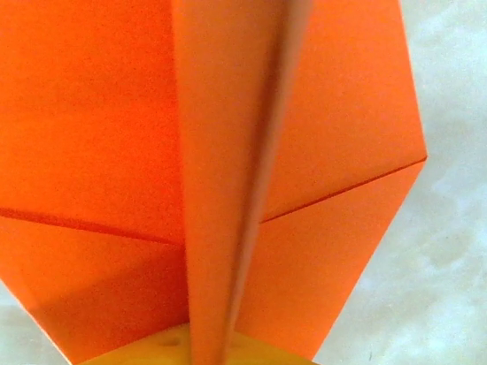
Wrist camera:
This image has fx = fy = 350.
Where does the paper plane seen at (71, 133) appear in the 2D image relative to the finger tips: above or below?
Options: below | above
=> above
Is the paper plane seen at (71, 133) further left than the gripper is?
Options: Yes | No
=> Yes
